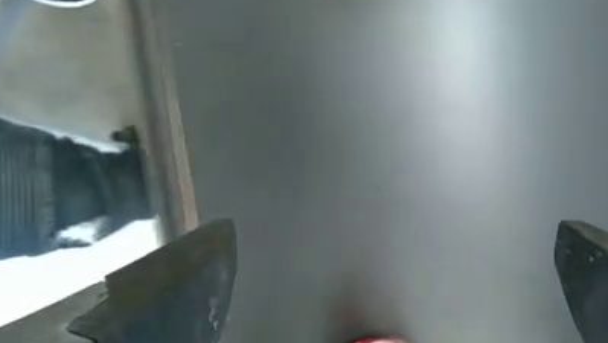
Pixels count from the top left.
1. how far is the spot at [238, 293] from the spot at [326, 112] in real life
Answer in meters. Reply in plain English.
The real-world distance between the spot at [326, 112] and the spot at [238, 293] is approximately 0.125m.
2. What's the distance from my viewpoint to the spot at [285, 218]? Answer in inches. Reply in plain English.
The z-distance from the camera to the spot at [285, 218] is 12.2in.
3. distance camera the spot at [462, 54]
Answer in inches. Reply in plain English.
In this image, the depth of the spot at [462, 54] is roughly 11.7in.
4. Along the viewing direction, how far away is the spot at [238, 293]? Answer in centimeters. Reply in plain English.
Seen from the camera, the spot at [238, 293] lies at a depth of 31.6cm.
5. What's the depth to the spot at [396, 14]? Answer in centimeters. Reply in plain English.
The spot at [396, 14] is at a depth of 29.4cm.
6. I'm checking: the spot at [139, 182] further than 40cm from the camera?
No.
